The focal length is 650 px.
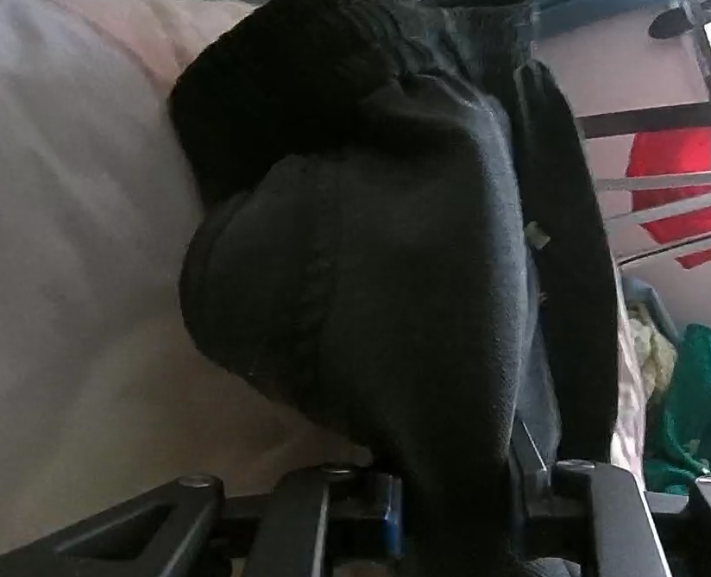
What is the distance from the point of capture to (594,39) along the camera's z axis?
5.597 ft

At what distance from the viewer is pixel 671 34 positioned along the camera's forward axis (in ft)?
5.192

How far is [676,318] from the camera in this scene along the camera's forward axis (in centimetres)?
169.2

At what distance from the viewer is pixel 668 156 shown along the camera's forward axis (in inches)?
52.38

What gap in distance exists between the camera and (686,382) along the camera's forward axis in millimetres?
1551

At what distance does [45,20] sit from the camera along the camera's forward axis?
205 millimetres

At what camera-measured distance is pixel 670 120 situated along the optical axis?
100.0 centimetres

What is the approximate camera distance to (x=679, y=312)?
1691 millimetres
